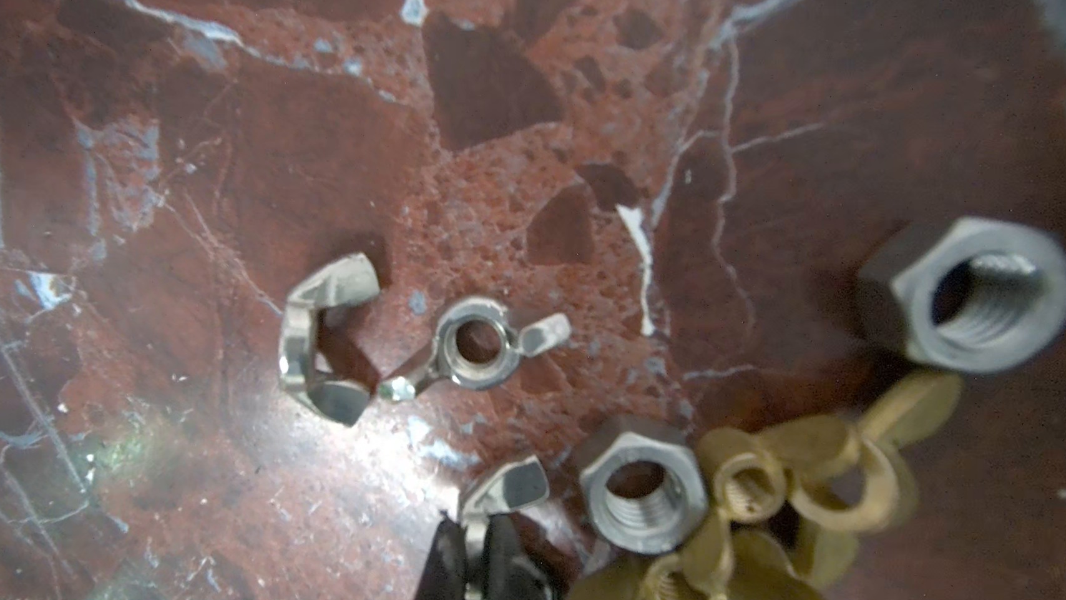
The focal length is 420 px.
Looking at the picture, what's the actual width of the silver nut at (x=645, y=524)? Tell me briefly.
Roughly 2.3 centimeters.
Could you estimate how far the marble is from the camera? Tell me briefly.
I'd estimate 8.6 centimeters.
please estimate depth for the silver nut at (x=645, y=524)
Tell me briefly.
About 9.1 centimeters.
